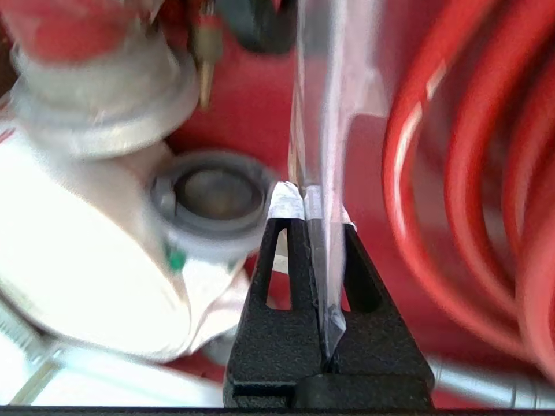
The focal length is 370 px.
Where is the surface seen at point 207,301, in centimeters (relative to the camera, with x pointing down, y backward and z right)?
(8.7, -34.9, -6.5)

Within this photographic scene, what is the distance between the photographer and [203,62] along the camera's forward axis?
0.822ft

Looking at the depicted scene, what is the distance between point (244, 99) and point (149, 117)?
0.108 meters

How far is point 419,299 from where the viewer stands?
1.325 ft

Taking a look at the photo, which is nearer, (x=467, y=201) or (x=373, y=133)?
(x=467, y=201)

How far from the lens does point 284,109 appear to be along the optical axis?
303 millimetres

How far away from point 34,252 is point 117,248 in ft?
0.262

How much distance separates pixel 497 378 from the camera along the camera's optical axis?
384 mm

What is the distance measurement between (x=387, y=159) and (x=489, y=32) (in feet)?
0.247

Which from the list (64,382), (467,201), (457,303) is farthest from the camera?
(64,382)

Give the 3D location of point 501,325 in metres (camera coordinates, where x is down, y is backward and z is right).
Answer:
(0.087, -0.279, 0.165)

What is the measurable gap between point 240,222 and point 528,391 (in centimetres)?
33.4

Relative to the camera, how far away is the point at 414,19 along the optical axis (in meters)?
0.226

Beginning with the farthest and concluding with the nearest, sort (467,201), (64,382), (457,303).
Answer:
1. (64,382)
2. (457,303)
3. (467,201)

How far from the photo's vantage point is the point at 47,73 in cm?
18.7

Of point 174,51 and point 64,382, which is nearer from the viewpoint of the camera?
point 174,51

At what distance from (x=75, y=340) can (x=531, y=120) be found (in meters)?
0.462

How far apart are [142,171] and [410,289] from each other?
11.45 inches

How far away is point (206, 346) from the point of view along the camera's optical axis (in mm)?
453

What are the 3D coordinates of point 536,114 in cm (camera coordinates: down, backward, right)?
(-4.1, -16.6, 11.3)

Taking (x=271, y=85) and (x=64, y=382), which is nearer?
(x=271, y=85)

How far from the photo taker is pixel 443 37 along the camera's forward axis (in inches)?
6.51

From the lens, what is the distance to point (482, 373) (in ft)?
1.276
